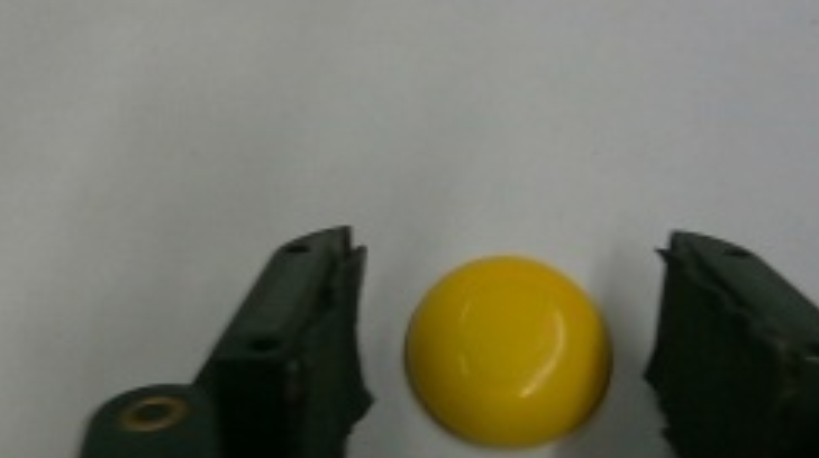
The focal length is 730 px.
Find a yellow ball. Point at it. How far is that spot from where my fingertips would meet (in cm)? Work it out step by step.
Where the fingertips would meet: at (503, 311), depth ~ 11.4 cm
Yellow ball: at (507, 345), depth ~ 10.5 cm
Forward = object depth - fingertip depth = 10.5 - 11.4 = -0.9 cm
Right of the fingertips ~ 0.0 cm
Down from the fingertips ~ 0.4 cm
Straight-line distance = sqrt(forward**2 + right**2 + down**2) = sqrt((-0.9)**2 + 0.0**2 + 0.4**2) = 1.0 cm
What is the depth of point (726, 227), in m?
0.12
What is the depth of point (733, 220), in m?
0.12
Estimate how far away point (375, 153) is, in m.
0.12
